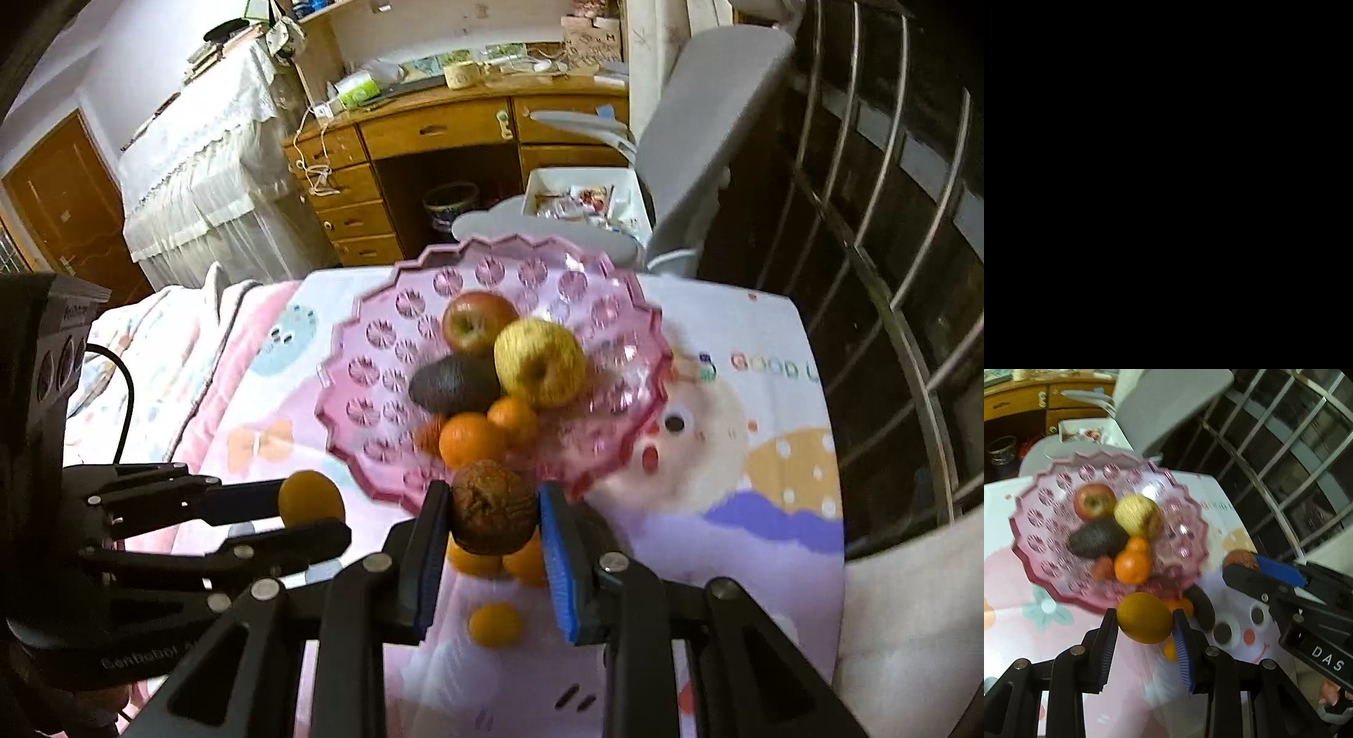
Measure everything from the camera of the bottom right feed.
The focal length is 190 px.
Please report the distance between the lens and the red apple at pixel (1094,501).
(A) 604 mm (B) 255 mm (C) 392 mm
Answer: B
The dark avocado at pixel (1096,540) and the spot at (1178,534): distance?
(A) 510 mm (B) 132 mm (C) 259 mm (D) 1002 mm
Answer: B
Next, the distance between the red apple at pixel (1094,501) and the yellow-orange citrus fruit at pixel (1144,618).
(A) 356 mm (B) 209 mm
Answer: B
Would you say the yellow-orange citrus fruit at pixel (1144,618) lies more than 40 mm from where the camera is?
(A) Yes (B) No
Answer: A
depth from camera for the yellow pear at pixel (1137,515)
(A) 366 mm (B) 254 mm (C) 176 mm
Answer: B
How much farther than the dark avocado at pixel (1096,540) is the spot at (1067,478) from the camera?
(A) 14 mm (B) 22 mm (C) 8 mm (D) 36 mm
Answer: D
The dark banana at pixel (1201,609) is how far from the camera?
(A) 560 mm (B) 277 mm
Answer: B
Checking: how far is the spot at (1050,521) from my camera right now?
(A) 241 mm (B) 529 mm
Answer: A
